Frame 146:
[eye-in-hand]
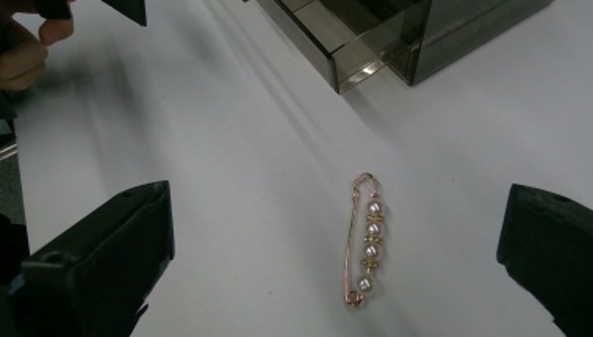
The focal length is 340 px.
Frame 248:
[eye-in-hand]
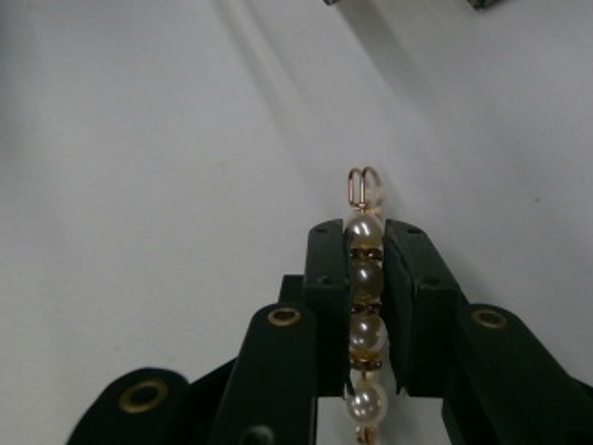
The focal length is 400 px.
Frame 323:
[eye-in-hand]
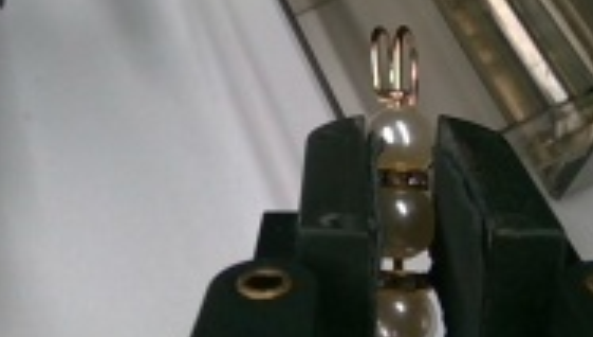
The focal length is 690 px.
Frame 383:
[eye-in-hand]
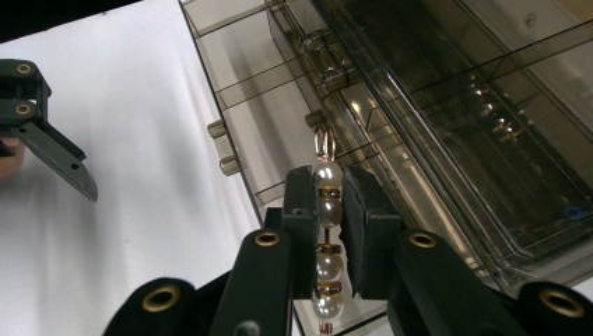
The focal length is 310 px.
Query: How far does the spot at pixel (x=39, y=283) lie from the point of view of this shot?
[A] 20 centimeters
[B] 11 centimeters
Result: A
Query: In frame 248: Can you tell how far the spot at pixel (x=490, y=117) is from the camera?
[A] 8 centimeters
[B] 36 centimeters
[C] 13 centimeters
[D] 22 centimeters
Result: C
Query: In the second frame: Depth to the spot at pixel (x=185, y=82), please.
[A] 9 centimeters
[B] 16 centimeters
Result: B
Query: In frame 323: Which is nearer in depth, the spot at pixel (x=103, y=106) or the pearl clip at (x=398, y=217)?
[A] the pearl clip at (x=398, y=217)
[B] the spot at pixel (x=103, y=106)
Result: A
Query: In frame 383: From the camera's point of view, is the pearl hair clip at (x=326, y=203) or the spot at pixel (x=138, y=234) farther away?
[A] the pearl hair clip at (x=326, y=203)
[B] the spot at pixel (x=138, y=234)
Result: B
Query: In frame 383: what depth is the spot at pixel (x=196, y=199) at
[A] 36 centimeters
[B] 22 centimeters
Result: B
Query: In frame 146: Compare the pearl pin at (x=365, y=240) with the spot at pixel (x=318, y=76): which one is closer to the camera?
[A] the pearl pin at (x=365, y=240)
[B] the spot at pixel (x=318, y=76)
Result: A
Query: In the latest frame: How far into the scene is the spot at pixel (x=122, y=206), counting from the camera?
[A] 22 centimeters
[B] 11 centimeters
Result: A
